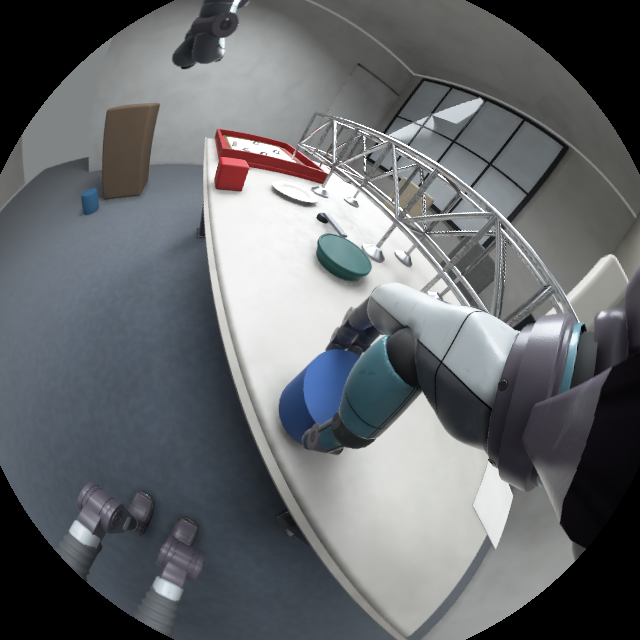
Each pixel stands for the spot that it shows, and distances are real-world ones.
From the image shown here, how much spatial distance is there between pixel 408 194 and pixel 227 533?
9.975 ft

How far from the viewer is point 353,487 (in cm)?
22.7

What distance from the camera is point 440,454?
319 millimetres

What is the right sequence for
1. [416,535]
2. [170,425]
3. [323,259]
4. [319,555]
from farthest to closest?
[170,425]
[323,259]
[416,535]
[319,555]

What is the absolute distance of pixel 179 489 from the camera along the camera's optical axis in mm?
528

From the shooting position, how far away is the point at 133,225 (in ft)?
3.641

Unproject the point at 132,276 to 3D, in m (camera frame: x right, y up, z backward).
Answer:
(-1.162, 0.269, -0.929)

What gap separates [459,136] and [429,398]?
336.8cm

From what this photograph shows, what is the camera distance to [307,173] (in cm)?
87.0

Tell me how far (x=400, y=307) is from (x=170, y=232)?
1.794 meters

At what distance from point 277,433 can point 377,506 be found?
19.1 cm

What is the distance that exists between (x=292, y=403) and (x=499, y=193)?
2.867m

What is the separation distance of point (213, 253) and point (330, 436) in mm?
368

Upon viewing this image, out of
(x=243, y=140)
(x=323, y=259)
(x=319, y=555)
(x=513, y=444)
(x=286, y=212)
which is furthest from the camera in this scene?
(x=243, y=140)

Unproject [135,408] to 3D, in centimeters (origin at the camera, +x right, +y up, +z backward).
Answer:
(-81.1, -38.9, -62.1)

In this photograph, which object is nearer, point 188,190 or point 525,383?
point 525,383

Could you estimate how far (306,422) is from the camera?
0.180 metres

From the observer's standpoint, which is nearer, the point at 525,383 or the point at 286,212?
the point at 525,383

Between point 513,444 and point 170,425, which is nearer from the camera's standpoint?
point 513,444

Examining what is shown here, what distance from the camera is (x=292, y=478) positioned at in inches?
8.21

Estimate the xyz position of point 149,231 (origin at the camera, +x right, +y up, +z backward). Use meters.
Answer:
(-1.320, 0.685, -1.162)

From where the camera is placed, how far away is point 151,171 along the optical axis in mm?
1613

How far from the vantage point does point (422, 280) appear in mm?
763
